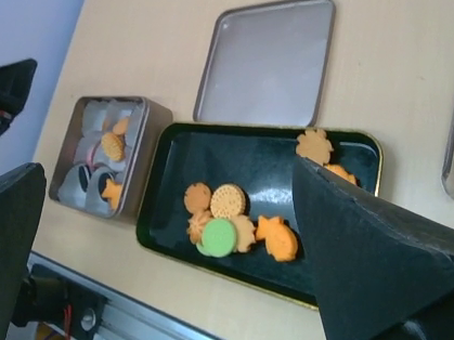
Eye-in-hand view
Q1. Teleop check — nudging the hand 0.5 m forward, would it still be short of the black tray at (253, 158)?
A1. no

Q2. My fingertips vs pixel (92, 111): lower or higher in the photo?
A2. lower

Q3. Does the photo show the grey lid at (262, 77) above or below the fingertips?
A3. above

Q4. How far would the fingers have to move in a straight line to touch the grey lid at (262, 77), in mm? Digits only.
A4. 437

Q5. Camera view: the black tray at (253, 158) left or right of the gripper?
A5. right

